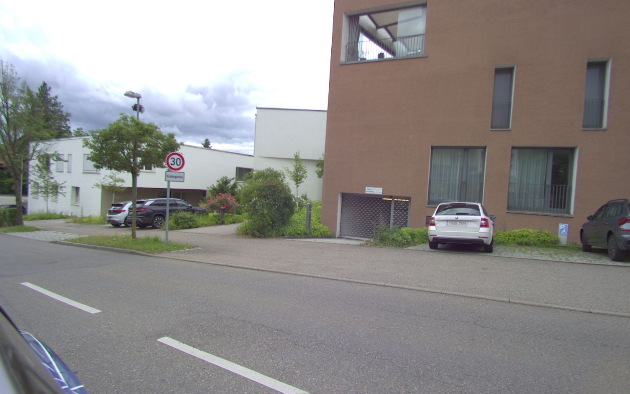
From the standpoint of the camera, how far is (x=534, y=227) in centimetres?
1299

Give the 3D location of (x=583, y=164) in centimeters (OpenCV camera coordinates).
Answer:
(1032, -117, 1238)

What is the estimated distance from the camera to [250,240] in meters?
12.7

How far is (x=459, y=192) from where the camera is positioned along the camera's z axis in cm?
1455

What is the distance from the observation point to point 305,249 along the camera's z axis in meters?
10.2

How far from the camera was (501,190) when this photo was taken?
1342cm

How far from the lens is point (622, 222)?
26.3 ft

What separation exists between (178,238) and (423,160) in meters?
11.1

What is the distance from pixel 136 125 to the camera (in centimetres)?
1083

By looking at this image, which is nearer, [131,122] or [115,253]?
[115,253]

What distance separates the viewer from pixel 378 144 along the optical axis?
1534cm

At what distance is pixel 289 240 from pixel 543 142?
10.6 metres

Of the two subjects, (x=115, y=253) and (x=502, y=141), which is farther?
(x=502, y=141)

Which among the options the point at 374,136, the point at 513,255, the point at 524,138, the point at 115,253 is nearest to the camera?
the point at 513,255

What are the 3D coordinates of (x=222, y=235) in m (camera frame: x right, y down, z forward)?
(-3.93, 1.72, 14.64)

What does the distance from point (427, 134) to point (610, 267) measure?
8552 millimetres

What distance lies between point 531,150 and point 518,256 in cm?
720

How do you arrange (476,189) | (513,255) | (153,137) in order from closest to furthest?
(513,255)
(153,137)
(476,189)

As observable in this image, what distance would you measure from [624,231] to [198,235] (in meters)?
14.4

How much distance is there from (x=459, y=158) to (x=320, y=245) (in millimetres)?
7948

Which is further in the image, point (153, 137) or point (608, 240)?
point (153, 137)

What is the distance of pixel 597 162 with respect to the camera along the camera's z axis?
12238mm

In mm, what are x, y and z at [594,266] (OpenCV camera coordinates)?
(6279, 1519, 7233)
